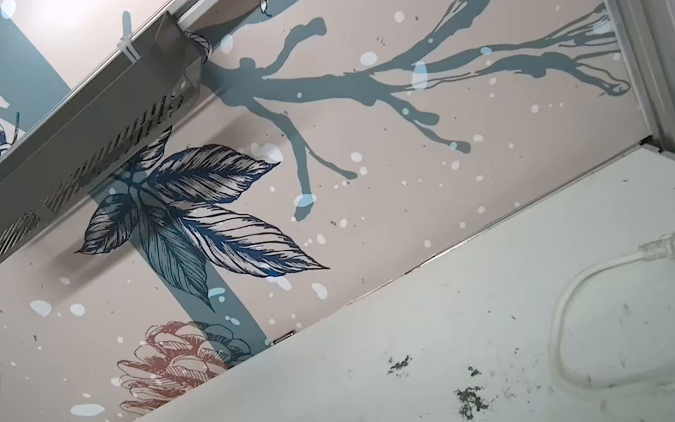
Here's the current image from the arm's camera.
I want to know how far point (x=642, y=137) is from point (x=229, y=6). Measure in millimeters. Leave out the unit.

517

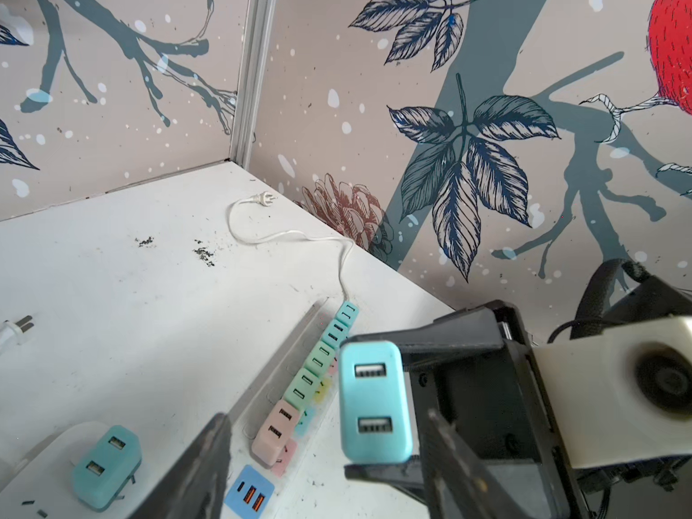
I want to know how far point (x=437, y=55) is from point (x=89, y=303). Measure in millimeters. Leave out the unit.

634

